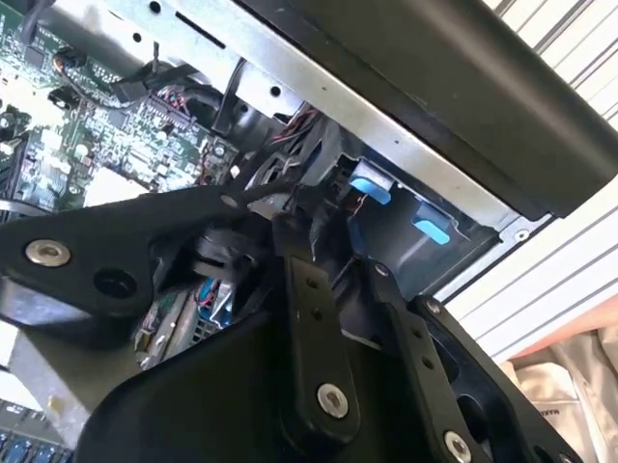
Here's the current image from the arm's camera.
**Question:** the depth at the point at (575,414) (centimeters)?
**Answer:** approx. 54.8 cm

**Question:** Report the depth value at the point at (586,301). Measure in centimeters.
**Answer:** approx. 39.0 cm

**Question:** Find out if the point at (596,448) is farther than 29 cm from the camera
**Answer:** yes

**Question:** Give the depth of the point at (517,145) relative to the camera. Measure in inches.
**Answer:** approx. 4.7 in

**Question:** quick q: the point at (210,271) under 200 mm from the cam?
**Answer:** yes

